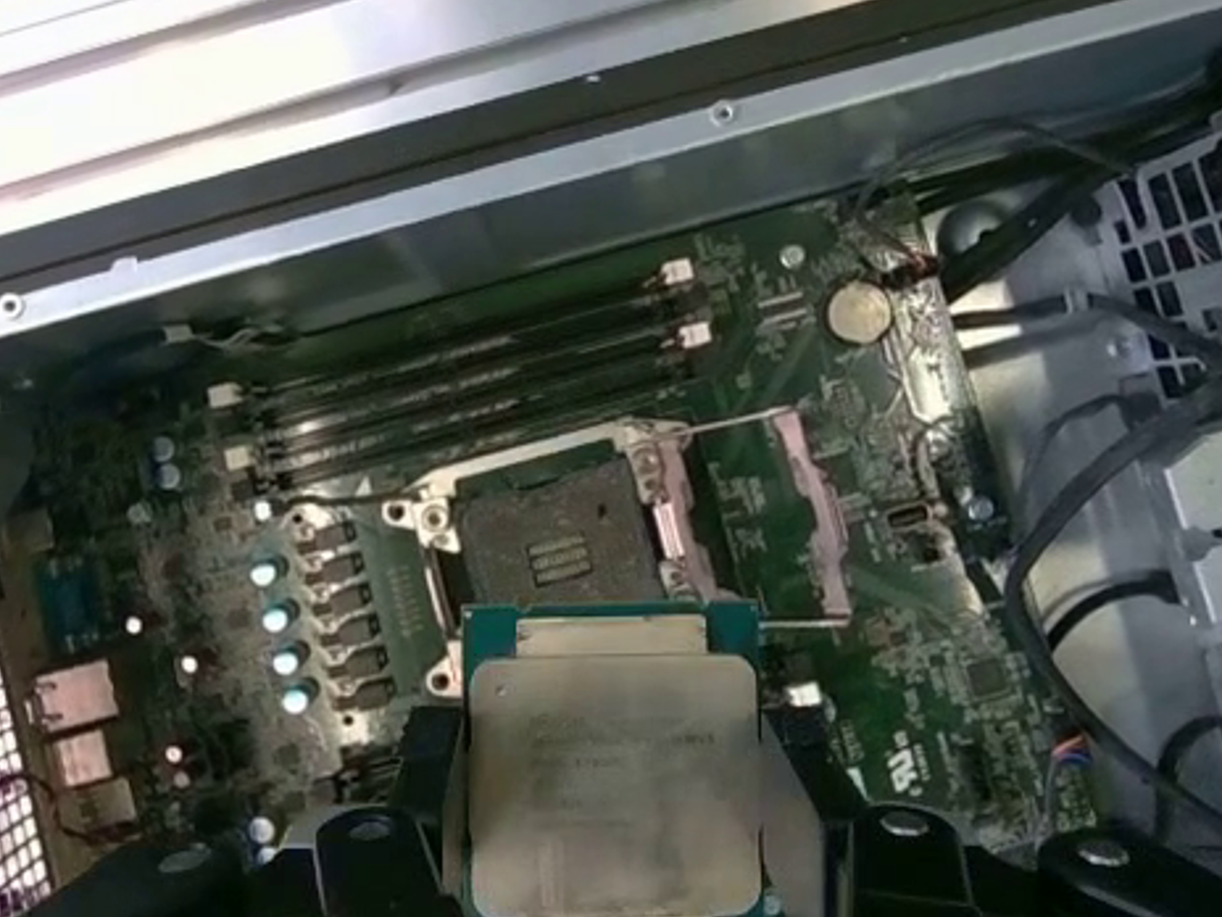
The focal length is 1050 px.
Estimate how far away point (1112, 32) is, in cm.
19.4
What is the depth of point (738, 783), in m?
0.153
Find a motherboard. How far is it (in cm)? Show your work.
Pixel: (204, 594)
Endpoints: (36, 701), (999, 509)
Apparent size = √((999 − 36)² + (701 − 509)²) = 982 px
True size ≈ 30.2 cm
Distance from the camera = focal length × true size / apparent size = 1050 × 30.2 / 982 = 32.3 cm
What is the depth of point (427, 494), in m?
0.335
